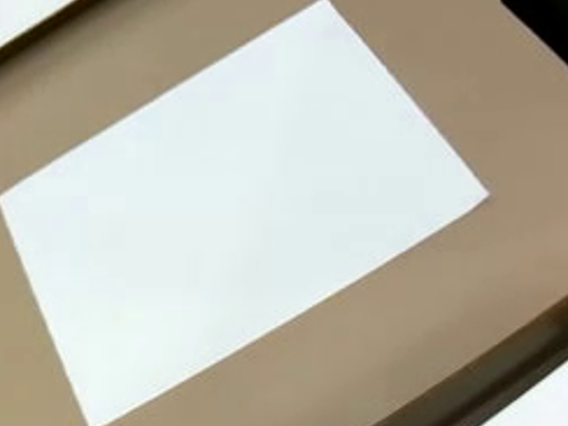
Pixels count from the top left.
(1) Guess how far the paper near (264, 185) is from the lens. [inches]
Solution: Close to 22.3 in.
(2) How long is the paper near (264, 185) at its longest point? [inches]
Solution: Approximately 11.6 in.
